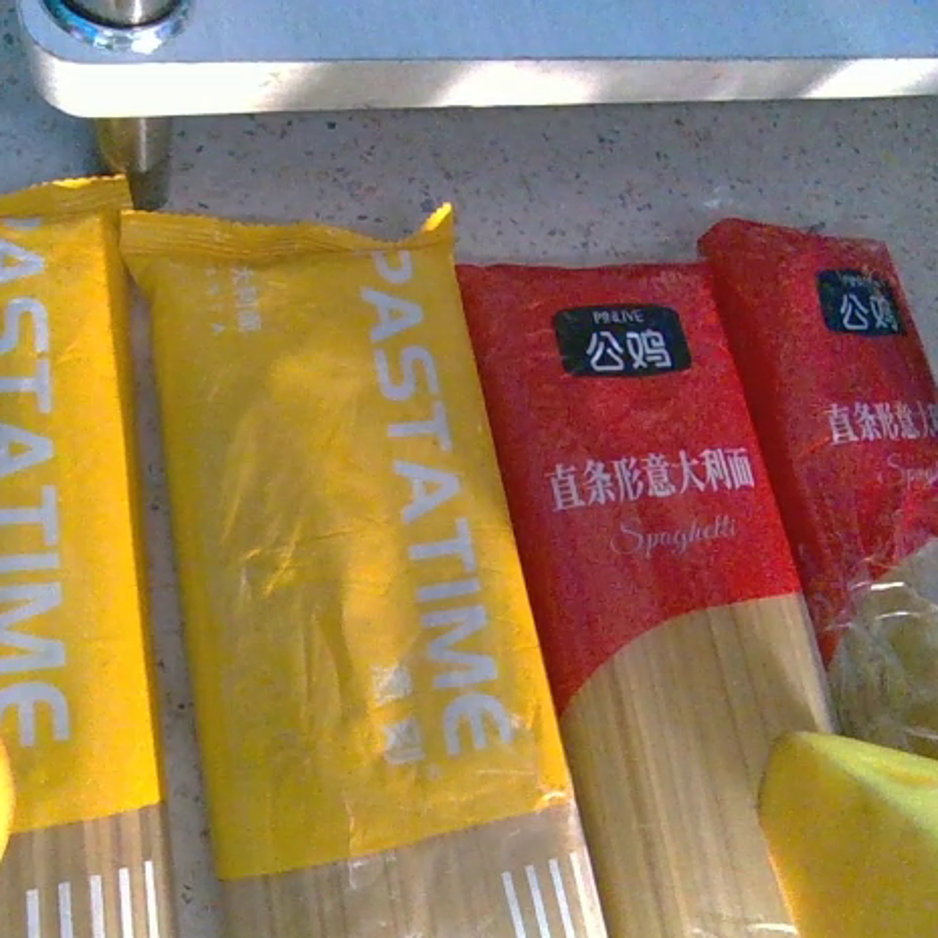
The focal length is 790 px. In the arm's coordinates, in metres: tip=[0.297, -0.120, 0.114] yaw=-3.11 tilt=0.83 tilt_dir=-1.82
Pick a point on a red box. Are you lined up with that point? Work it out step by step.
Red box: pixel (655, 548)
Where the gripper would land if lowered vertically: (273, 758)
Gap right in the picture ~ 0.094 m
Gap up in the picture ~ 0.050 m
Picture right, in the arm's axes = (cos(yaw), sin(yaw)) = (cos(-3.11), sin(-3.11)) = (-1.000, -0.032)
Picture up, in the arm's axes = (-sin(yaw), cos(yaw)) = (0.032, -1.000)
Move = gap right * picture right + gap up * picture up = 0.094 * (-1.000, -0.032) + 0.050 * (0.032, -1.000) = (-0.092, -0.053) m
New position = tip + move = (0.297, -0.120) + (-0.092, -0.053) = (0.205, -0.173) m
Length of the move = sqrt((-0.092)**2 + (-0.053)**2) = 0.106 m
Lined up (within 0.02 m)? 0.106 >= 0.02, so no
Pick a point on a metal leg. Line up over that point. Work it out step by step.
Metal leg: pixel (132, 142)
Where the gripper would land if lowered vertically: (273, 758)
Gap right in the picture ~ -0.043 m
Gap up in the picture ~ 0.142 m
Picture right, in the arm's axes = (cos(yaw), sin(yaw)) = (cos(-3.11), sin(-3.11)) = (-1.000, -0.032)
Picture up, in the arm's axes = (-sin(yaw), cos(yaw)) = (0.032, -1.000)
Move = gap right * picture right + gap up * picture up = -0.043 * (-1.000, -0.032) + 0.142 * (0.032, -1.000) = (0.048, -0.141) m
New position = tip + move = (0.297, -0.120) + (0.048, -0.141) = (0.345, -0.261) m
Length of the move = sqrt(0.048**2 + (-0.141)**2) = 0.149 m
Already lined up (within 0.02 m)? 0.149 >= 0.02, so no
